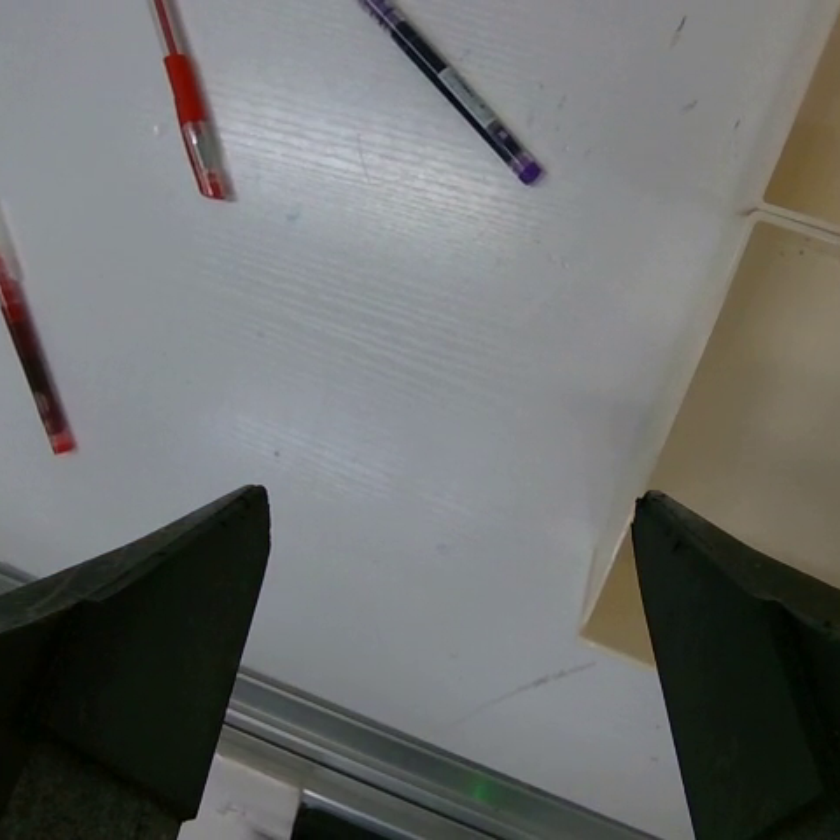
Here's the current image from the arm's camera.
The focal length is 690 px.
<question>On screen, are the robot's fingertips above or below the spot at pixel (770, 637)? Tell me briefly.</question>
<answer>The robot's fingertips appear above the spot at pixel (770, 637) in the picture.</answer>
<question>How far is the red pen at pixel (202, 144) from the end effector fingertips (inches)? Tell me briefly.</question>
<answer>The fingertips are 10.2 inches from the red pen at pixel (202, 144).</answer>
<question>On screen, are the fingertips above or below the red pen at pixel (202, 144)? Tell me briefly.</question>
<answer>The fingertips appear below the red pen at pixel (202, 144) in the photo.</answer>
